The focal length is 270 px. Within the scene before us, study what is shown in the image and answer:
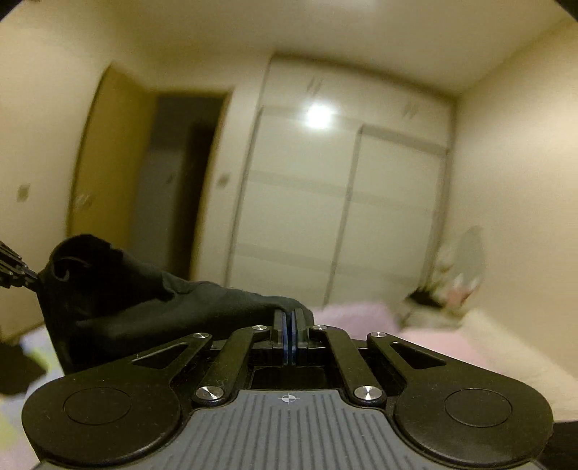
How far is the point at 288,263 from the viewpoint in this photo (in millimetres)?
2336

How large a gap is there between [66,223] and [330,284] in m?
2.276

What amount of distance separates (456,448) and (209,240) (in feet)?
8.020

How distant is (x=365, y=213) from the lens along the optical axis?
2.253m

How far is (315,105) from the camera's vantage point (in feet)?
7.316

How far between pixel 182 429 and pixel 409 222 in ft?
7.991

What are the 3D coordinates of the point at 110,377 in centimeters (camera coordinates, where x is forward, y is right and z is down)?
(5.4, -4.9, 3.4)

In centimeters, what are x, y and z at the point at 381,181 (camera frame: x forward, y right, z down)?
(222.6, 78.8, -61.6)

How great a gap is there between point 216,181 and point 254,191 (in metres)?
0.366

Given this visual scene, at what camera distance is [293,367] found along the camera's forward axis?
3.68 inches

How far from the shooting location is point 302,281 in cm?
232.9

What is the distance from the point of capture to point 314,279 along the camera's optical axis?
2319 mm

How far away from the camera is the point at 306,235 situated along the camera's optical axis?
2.312m

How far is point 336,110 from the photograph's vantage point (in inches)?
87.42

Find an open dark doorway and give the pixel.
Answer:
[177,181]
